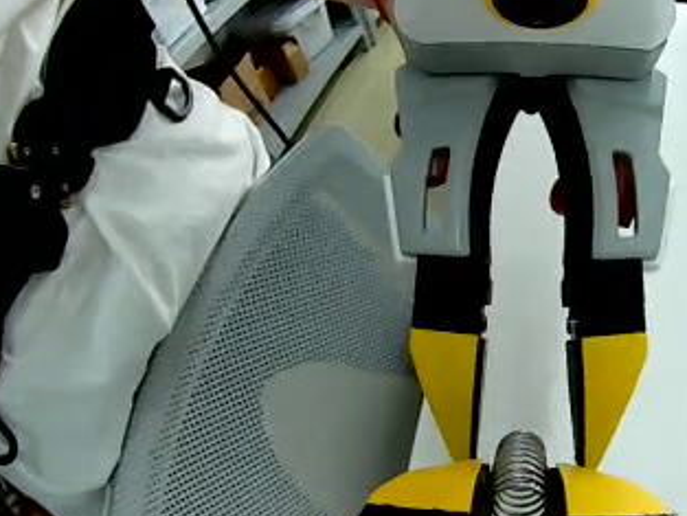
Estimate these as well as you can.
Input: Can you estimate how far the spot at (593, 181) is from the spot at (143, 479) (inches)?
Output: 10.7 inches
Input: How far are the spot at (407, 172) and the spot at (650, 424) from each other (inches)?
Output: 9.6 inches
Input: How far does the camera sit from the spot at (475, 95) (inches)?
Output: 5.0 inches
Input: How far away does the spot at (407, 16) sit from the point where this was shot (inches)?
Output: 4.2 inches
Input: From where this photo was taken, how far away is the spot at (593, 181) (inches)?
Output: 4.6 inches
